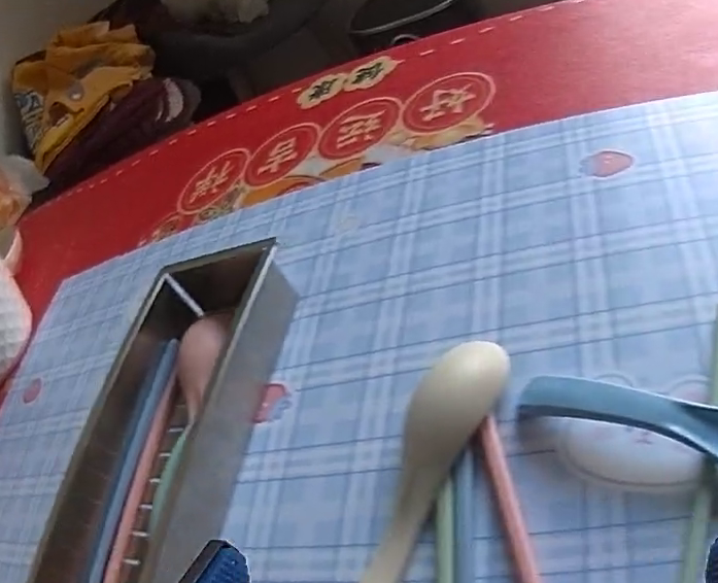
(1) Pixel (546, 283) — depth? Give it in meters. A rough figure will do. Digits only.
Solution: 0.29
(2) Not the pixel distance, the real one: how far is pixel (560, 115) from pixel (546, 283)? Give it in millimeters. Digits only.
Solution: 147
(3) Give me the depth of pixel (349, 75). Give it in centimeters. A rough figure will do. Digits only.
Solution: 57
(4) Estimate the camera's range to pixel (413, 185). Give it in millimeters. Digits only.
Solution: 394
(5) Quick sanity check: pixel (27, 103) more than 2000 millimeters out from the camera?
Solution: No.
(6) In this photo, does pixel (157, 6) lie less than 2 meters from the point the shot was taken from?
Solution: Yes.
